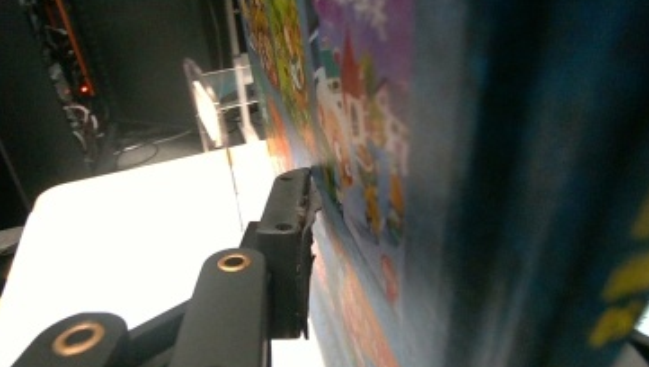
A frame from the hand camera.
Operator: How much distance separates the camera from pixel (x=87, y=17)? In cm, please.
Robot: 161.0 centimeters
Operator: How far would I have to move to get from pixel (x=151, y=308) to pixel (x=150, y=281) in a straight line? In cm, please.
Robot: 3.1 centimeters
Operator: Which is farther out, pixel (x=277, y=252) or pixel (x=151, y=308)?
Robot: pixel (x=151, y=308)
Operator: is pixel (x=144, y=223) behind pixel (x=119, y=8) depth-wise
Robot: no
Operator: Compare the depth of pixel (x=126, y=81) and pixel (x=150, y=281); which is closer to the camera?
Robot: pixel (x=150, y=281)
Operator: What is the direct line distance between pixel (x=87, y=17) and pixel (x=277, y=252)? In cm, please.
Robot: 194.9 centimeters
